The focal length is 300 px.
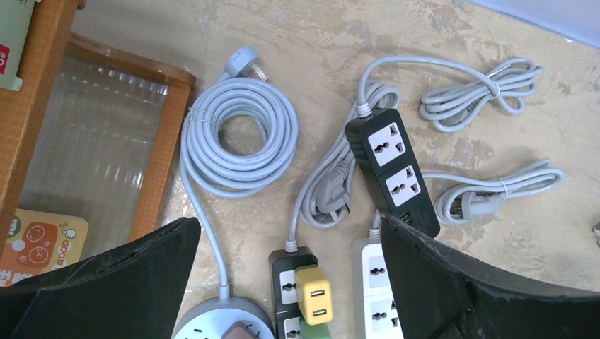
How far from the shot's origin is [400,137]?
303 millimetres

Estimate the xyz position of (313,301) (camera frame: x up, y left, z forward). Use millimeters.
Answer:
(-114, -8, 268)

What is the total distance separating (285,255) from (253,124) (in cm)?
14.3

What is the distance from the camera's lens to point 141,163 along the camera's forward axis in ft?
1.00

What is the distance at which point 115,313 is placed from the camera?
0.08 meters

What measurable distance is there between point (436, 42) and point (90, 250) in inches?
17.83

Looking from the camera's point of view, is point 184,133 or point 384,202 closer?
point 184,133

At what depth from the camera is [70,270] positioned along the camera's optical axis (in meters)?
0.08

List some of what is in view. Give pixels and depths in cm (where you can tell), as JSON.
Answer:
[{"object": "coiled grey cable", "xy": [240, 145]}, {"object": "seated yellow plug", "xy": [313, 294], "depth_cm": 26.8}]

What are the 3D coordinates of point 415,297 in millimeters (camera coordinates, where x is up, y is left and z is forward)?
(-44, -39, 105)

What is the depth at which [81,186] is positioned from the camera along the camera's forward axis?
0.29 m

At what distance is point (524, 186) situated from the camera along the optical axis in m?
0.37

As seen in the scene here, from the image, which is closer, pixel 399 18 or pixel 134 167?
pixel 134 167

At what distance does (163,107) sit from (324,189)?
0.606 feet

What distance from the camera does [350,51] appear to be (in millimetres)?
355

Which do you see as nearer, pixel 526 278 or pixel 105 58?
pixel 526 278

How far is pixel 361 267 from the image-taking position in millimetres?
328

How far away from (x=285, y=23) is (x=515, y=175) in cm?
33.0
